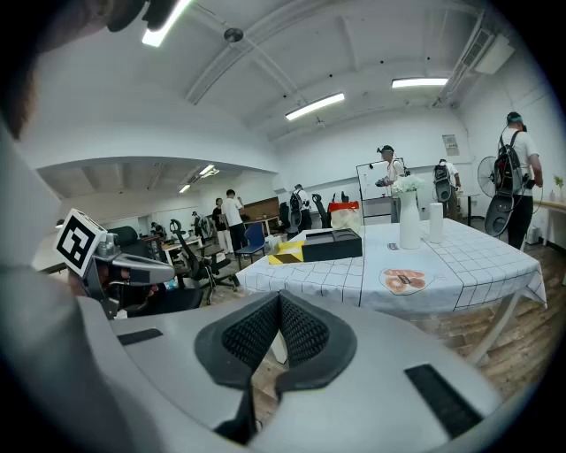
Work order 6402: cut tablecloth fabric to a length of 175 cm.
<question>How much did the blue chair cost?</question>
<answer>I can't tell the blue chair's price from a photo.</answer>
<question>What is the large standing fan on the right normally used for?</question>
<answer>Moving air to cool people</answer>
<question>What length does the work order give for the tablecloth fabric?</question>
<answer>The work order gives a length of 175 cm.</answer>
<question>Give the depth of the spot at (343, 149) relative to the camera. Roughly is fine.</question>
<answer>3.2 meters, roughly.</answer>
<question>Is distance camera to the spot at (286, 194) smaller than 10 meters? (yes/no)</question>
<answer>yes</answer>
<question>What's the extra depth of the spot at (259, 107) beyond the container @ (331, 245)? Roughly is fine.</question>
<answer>Close to 2.0 meters.</answer>
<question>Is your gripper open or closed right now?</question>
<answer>Slightly open, tips apart</answer>
